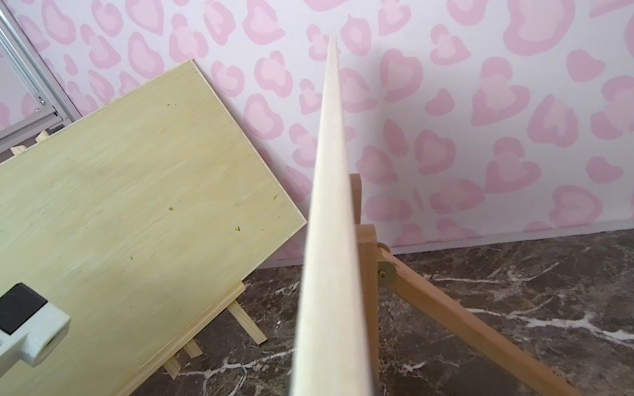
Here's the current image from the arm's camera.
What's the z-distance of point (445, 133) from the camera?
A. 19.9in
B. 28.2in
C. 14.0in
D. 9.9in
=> A
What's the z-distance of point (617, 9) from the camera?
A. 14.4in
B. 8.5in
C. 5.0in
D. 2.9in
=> A
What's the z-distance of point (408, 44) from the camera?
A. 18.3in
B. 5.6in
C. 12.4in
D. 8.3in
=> A
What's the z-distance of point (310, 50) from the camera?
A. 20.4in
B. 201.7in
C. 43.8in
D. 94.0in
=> A
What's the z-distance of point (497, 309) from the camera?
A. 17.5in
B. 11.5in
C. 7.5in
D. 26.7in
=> A
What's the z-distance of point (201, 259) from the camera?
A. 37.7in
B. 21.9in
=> B
